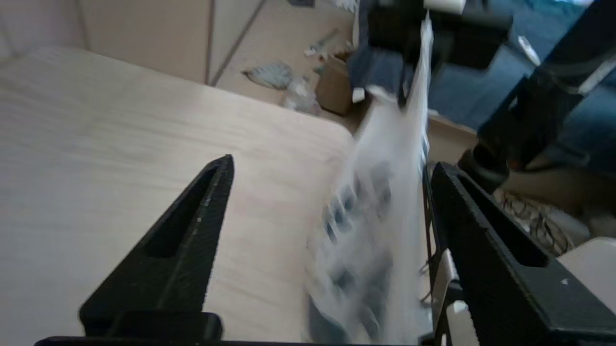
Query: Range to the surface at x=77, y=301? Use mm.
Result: roughly 183 millimeters
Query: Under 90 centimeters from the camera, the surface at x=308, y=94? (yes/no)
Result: no
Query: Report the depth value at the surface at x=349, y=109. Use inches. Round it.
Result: roughly 62 inches
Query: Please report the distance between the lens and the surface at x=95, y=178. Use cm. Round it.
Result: roughly 24 centimeters
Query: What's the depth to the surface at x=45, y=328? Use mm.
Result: roughly 170 millimeters
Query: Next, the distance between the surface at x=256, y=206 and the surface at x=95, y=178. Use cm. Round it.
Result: roughly 13 centimeters
